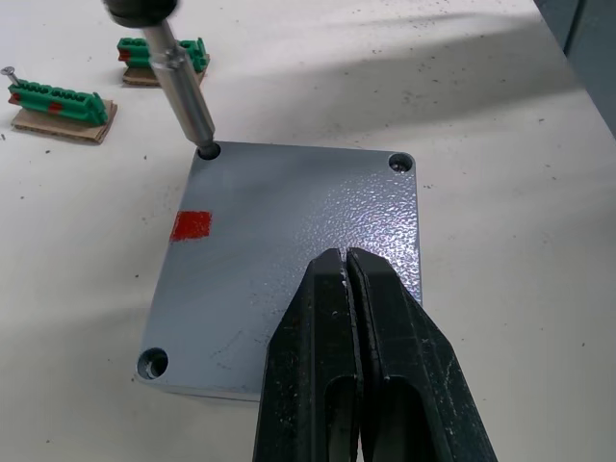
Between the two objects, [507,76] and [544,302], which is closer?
[544,302]

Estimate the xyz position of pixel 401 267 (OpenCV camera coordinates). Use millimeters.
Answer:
(25, 10, 101)

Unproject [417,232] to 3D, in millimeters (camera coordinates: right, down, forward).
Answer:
(31, 1, 107)

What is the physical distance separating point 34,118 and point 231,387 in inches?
7.64

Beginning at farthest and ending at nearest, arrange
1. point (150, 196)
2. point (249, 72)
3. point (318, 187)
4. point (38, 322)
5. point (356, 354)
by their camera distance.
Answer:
point (249, 72) > point (150, 196) > point (38, 322) > point (318, 187) > point (356, 354)

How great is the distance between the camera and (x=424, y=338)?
6.5cm

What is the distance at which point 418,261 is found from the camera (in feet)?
0.334

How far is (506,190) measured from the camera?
0.184 m

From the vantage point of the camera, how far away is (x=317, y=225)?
0.107 meters

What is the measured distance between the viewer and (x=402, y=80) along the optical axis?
222 mm

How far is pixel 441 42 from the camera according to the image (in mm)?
239

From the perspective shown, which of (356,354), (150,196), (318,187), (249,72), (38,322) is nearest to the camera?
(356,354)

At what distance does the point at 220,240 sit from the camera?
0.348 feet

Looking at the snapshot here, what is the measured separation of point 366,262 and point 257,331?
0.105 ft

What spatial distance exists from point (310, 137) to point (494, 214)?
9.8 centimetres

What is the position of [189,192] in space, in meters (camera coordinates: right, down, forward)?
(-0.036, -0.011, 0.114)

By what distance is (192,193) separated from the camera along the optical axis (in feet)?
0.374

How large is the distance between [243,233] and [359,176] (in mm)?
39

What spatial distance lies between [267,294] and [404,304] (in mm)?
39

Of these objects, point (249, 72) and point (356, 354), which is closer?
point (356, 354)

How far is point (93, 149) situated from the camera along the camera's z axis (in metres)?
0.196

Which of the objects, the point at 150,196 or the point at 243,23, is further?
the point at 243,23

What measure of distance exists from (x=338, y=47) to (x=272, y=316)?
0.197 meters
